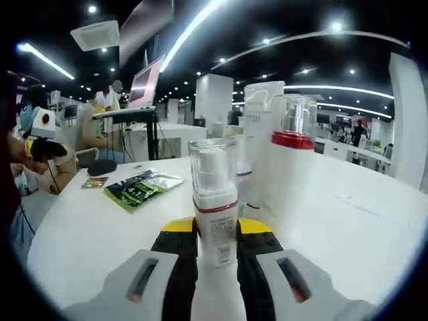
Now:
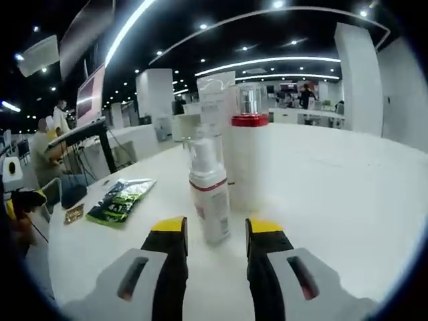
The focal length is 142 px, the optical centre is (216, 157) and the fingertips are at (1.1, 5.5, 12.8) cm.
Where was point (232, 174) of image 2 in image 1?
[258, 197]
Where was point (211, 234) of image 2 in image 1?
[210, 259]
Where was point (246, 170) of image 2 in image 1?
[273, 196]
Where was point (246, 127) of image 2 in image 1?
[286, 147]
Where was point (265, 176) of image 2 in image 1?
[292, 209]
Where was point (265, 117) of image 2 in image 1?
[309, 140]
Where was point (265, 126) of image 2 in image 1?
[307, 150]
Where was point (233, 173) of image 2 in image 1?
[259, 197]
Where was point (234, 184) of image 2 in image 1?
[258, 210]
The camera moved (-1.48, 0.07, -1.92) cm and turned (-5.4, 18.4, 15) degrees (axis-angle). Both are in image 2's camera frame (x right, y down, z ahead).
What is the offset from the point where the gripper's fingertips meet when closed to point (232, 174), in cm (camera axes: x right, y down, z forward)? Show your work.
Match in image 1: (258, 197)
Lens distortion: too large to triangulate
Depth by eye ≈ 18.4 cm
Right of the camera = (x - centre x) * depth / focal length = (232 - 216) * 18.4 / 142 = 2.1 cm
Down from the camera = (y - centre y) * depth / focal length = (174 - 157) * 18.4 / 142 = 2.2 cm
Offset = (right, down, depth) - fingertips = (2.1, 2.2, 18.4) - (1.1, 5.5, 12.8) = (1.0, -3.3, 5.6) cm
Between the fingers? no
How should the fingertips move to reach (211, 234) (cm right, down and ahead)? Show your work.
Match in image 1: (210, 259)
Lens distortion: too large to triangulate
Depth by eye ≈ 13.4 cm
Right of the camera ≈ -0.5 cm
Down from the camera ≈ 8.1 cm
Offset = (right, down, depth) - fingertips = (-0.5, 8.1, 13.4) - (1.1, 5.5, 12.8) = (-1.6, 2.6, 0.6) cm
Between the fingers? no
